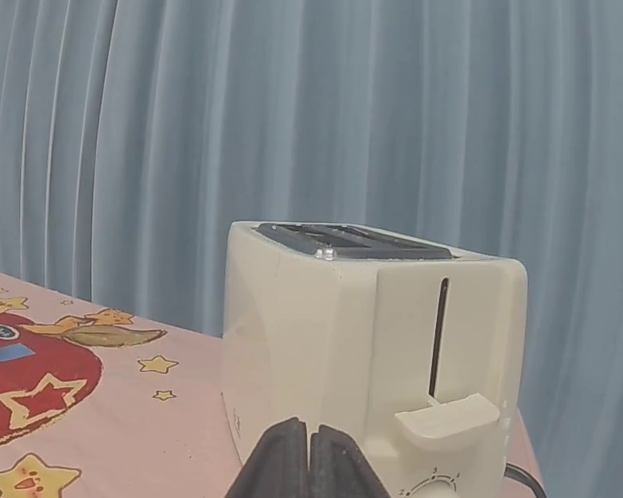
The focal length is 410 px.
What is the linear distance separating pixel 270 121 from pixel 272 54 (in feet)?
0.553

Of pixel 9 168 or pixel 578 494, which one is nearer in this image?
pixel 578 494

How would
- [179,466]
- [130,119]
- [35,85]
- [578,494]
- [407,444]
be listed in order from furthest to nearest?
[35,85]
[130,119]
[578,494]
[179,466]
[407,444]

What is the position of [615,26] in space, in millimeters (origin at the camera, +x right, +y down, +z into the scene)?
(641, -456, 670)

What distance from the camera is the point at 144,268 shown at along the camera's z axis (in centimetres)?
112.3

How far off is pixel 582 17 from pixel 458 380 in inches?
35.39

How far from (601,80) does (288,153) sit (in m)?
0.699

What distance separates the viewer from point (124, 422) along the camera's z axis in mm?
297

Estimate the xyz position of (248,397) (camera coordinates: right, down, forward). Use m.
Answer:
(-0.037, 0.087, 0.236)

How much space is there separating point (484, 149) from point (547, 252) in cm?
24.8

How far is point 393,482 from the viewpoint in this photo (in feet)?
0.568

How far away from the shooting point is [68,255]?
1.241 m

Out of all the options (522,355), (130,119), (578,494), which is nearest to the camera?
(522,355)

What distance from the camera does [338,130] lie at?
2.928ft

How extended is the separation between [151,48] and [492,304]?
1.215 metres

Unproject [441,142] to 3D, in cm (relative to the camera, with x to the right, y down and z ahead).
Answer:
(27.5, -22.1, 82.8)

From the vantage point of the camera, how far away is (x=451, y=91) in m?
0.802

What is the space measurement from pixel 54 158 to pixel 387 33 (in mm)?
1113

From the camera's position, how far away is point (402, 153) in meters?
0.864

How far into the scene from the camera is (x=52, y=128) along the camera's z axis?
1.203 m

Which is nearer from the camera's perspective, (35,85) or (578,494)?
(578,494)

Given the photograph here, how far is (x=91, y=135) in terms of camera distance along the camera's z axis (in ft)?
3.746

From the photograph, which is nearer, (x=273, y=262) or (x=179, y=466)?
(x=273, y=262)
